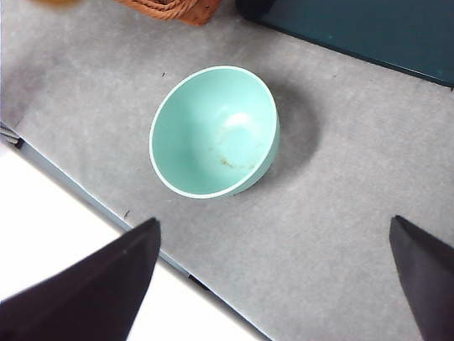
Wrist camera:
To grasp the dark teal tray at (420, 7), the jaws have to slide right.
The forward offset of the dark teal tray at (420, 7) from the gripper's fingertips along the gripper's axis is 270 mm.
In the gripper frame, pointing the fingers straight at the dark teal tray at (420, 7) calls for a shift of 135 mm right and 58 mm up.
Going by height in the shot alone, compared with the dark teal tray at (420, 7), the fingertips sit lower.
